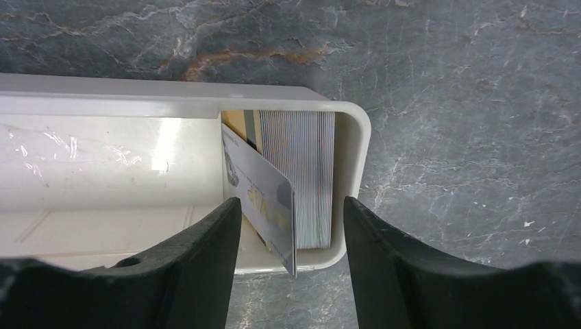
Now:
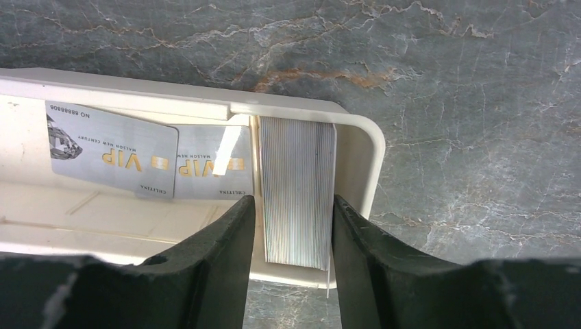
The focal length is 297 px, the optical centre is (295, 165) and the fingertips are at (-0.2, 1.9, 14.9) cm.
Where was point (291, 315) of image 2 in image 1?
[257, 298]
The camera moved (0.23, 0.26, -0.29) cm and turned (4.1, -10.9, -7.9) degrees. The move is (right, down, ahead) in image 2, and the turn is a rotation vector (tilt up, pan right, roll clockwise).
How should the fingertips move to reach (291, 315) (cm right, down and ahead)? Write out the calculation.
In image 1: (257, 298)
Lens distortion: small
With the camera's turn undone = (257, 298) rotated by (-4.1, 10.9, 7.9) degrees = (293, 320)
Shift in y = 320 − 315 = 5 px, too small to triangulate
Estimated depth ≈ 25.7 cm
Right of the camera = (x − centre x) × depth / focal length = (291 − 295) × 25.7 / 297 = -0.3 cm
Down from the camera = (y − centre y) × depth / focal length = (315 − 165) × 25.7 / 297 = 13.0 cm
From the fingertips = (right, down, depth) − fingertips = (-0.3, 13.0, 25.7) − (-0.2, 1.9, 14.9) = (-0.1, 11.1, 10.8) cm
Between the fingers? no
